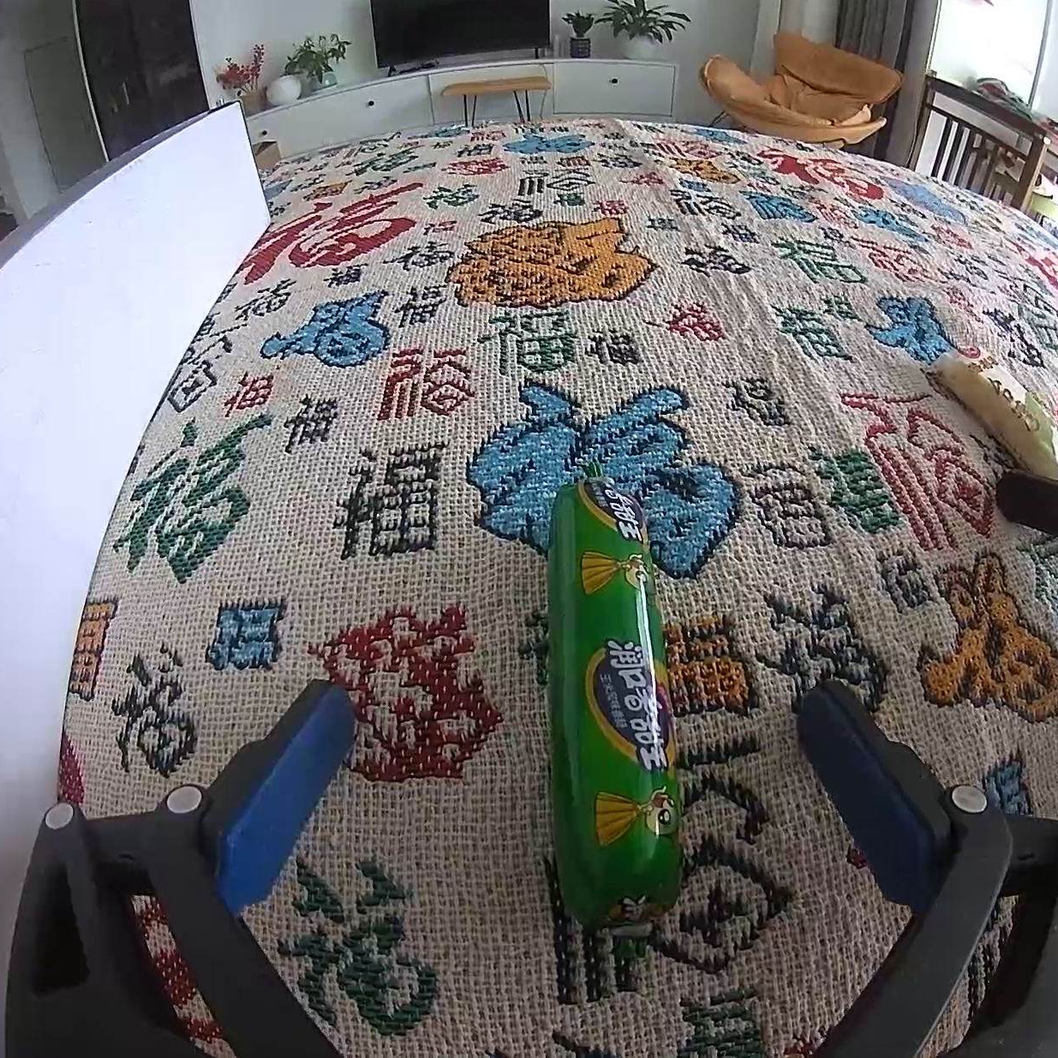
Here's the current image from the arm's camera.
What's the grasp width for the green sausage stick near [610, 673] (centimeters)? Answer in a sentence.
To fit around the green sausage stick near [610, 673], the fingers should spread 2.2 cm.
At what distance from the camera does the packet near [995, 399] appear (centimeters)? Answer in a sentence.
In camera coordinates, the packet near [995, 399] has a depth of 15.6 cm.
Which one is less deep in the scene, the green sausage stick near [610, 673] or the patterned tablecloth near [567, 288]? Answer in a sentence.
Between the green sausage stick near [610, 673] and the patterned tablecloth near [567, 288], the one more in the foreground is the green sausage stick.
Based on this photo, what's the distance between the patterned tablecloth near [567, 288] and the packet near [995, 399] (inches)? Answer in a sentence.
The segment joining the patterned tablecloth near [567, 288] and the packet near [995, 399] has a length of 7.3 in.
